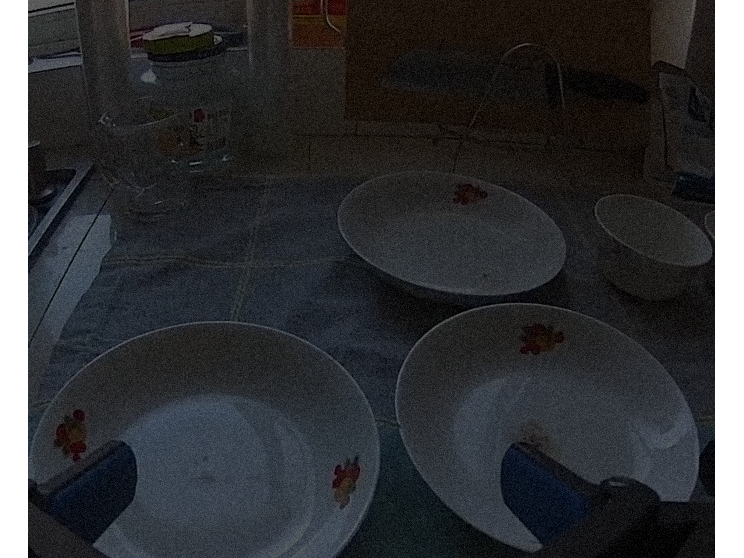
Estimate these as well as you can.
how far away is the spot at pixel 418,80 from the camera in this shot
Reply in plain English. The spot at pixel 418,80 appears at a camera distance of 549 millimeters.
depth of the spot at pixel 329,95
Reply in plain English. The estimated depth of the spot at pixel 329,95 from the camera is 633 millimeters.
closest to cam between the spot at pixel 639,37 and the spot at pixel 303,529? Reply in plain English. The spot at pixel 639,37 and the spot at pixel 303,529 differ in depth, and the closer of them is the spot at pixel 303,529.
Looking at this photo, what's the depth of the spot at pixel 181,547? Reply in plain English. From the lens, the spot at pixel 181,547 is about 238 millimeters away.
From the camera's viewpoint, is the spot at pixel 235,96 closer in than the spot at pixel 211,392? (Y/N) N
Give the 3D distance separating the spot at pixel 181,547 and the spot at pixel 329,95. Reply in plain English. The spot at pixel 181,547 and the spot at pixel 329,95 are 526 millimeters apart.
